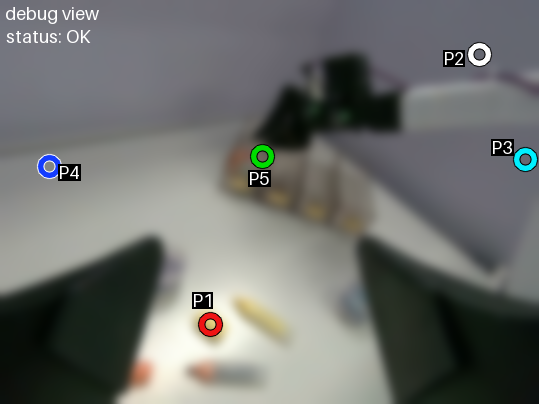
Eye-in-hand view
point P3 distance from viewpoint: 675 millimetres
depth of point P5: 786 millimetres
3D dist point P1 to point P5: 449 millimetres
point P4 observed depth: 566 millimetres
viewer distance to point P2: 682 millimetres
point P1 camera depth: 438 millimetres
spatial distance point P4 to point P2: 864 millimetres
